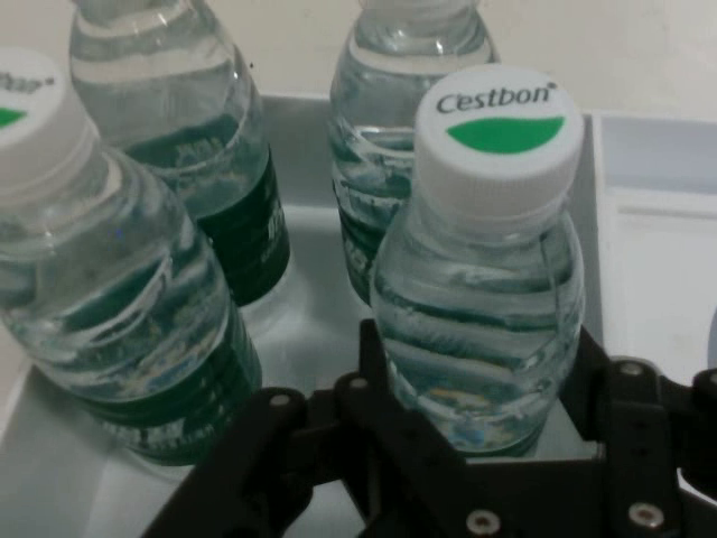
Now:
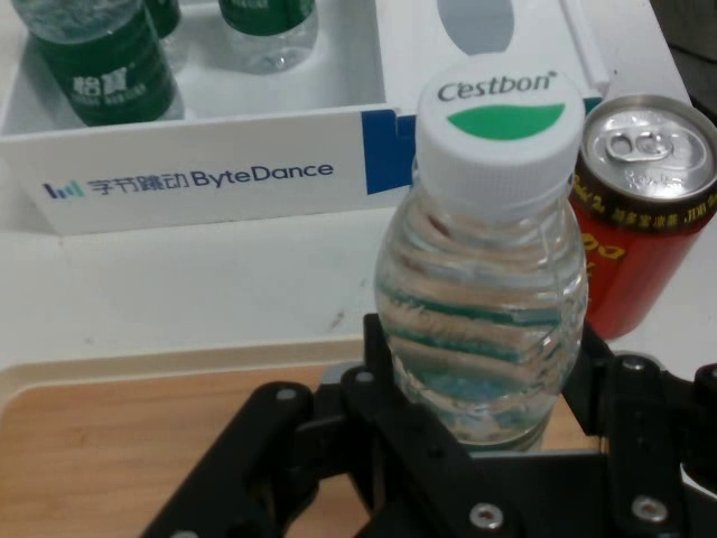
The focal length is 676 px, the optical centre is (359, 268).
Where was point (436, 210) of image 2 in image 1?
moved
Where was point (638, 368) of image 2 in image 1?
on the gripper
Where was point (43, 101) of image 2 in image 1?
[64, 410]
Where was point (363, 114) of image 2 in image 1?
out of view
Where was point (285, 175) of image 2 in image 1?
out of view
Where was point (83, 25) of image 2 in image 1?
[125, 384]
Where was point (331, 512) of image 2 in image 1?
out of view
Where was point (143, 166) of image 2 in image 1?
out of view
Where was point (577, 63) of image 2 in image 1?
out of view
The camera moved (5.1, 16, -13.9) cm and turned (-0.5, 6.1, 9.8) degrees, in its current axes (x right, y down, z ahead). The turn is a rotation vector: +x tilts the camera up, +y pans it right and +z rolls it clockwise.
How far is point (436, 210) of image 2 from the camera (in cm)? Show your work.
Same point in image 1: it moved, so can't triangulate
Estimated depth ≈ 13.0 cm
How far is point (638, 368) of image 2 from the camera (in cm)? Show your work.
Same point in image 1: it moves with the camera, so can't triangulate
Estimated depth ≈ 14.8 cm
